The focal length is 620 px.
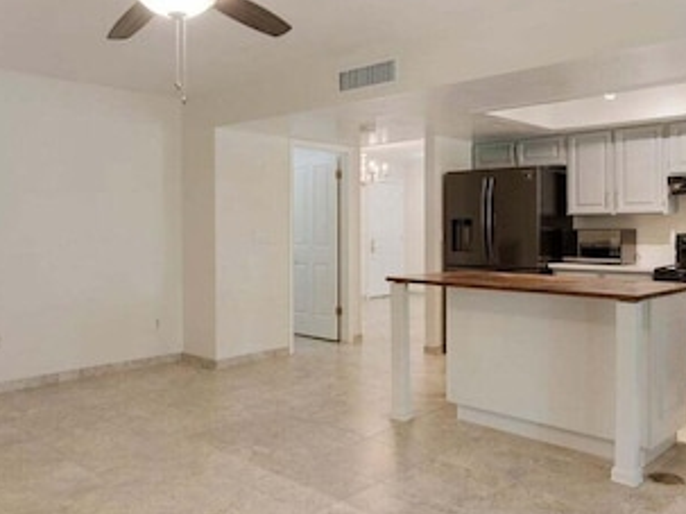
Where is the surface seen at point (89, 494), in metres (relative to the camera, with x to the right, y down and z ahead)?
(-1.23, 1.14, 2.94)

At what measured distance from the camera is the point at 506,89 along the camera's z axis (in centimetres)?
392

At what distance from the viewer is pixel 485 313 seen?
3934 millimetres

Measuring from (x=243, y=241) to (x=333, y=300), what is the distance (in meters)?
1.56

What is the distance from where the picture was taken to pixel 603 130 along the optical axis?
18.8 feet

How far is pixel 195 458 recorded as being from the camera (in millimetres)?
3416

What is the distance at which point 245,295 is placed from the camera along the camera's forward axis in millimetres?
5806

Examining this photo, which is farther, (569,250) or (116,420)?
(569,250)

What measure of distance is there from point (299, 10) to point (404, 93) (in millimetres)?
912

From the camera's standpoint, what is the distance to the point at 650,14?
117 inches

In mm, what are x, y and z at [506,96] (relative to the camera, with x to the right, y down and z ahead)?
(1071, -1075, 4137)

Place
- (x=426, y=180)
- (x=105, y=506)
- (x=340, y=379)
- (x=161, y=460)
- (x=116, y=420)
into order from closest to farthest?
(x=105, y=506), (x=161, y=460), (x=116, y=420), (x=340, y=379), (x=426, y=180)

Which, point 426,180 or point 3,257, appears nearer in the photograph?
point 3,257

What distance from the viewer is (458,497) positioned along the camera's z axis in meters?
2.98

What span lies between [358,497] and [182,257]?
3.49 metres

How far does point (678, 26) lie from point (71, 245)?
448 cm

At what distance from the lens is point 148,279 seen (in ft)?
18.3

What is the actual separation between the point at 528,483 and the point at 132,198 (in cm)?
398

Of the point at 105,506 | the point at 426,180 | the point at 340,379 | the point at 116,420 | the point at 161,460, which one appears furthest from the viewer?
the point at 426,180

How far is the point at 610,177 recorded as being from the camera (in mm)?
5696

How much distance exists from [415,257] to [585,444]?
22.8 feet

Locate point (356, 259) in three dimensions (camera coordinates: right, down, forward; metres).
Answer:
(0.13, 0.02, 6.87)

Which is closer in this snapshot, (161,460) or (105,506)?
(105,506)
